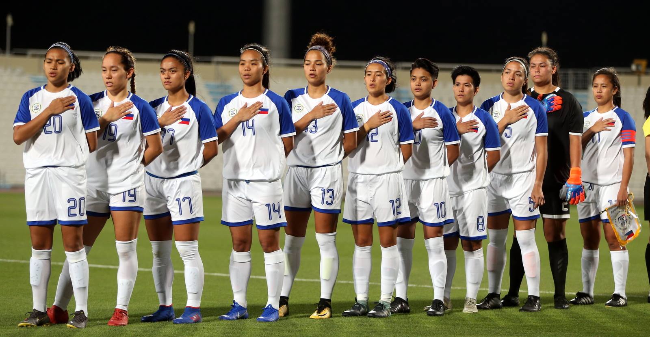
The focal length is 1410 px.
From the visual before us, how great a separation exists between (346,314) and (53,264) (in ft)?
23.1

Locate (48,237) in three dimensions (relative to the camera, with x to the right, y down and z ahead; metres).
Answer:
(-1.91, 0.48, 9.73)

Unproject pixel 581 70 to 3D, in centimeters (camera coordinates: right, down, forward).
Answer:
(939, -360, 5144)

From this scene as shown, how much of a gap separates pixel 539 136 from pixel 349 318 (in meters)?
2.32

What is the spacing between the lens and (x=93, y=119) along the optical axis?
9.77m

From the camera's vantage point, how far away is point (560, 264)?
40.2ft

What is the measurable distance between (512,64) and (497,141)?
2.30ft

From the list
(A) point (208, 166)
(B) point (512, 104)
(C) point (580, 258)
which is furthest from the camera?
(A) point (208, 166)

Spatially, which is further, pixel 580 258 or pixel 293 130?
pixel 580 258

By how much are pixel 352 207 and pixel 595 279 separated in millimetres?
5610

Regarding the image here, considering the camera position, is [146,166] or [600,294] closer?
[146,166]

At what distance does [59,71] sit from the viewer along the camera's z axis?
383 inches

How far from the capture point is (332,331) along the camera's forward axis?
987 centimetres

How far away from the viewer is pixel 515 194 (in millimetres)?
11977

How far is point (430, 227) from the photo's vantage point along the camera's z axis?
11383 mm

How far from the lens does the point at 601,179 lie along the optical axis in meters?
13.0

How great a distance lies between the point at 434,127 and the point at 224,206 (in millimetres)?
1925

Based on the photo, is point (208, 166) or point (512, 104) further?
point (208, 166)

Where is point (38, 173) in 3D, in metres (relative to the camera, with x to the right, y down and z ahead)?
(-1.95, 0.03, 9.60)

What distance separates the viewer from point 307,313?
455 inches

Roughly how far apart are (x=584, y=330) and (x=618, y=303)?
2.22 metres

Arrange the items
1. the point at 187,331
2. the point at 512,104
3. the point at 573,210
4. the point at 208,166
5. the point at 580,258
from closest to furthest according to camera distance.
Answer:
the point at 187,331, the point at 512,104, the point at 580,258, the point at 573,210, the point at 208,166

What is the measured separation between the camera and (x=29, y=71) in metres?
49.3
